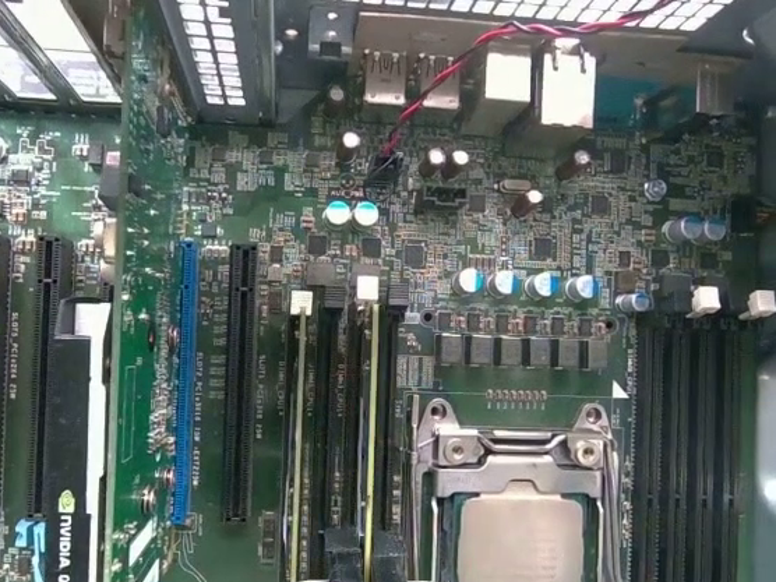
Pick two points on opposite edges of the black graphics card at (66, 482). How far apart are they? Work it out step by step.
Physical size: about 1.2 cm
Opposite edges: (43, 482), (100, 484)
Size in pixels = sqrt((100 - 43)^2 + (484 - 482)^2) = 57 px
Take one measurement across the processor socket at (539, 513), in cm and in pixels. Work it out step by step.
Physical size: about 7.4 cm
Opposite edges: (413, 509), (621, 516)
Size in pixels = sqrt((621 - 413)^2 + (516 - 509)^2) = 208 px
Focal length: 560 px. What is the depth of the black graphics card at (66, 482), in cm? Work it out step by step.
Distance = focal length * physical size / size in pixels = 560 * 1.2 / 57 = 11.8 cm
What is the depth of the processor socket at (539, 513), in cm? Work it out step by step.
Distance = focal length * physical size / size in pixels = 560 * 7.4 / 208 = 19.9 cm
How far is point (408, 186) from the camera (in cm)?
19.1
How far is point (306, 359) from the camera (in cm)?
18.4
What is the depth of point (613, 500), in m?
0.192
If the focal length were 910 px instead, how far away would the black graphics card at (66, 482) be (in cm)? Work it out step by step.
Distance = focal length * physical size / size in pixels = 910 * 1.2 / 57 = 19.2 cm
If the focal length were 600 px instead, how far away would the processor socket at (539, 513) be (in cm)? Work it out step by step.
Distance = focal length * physical size / size in pixels = 600 * 7.4 / 208 = 21.3 cm
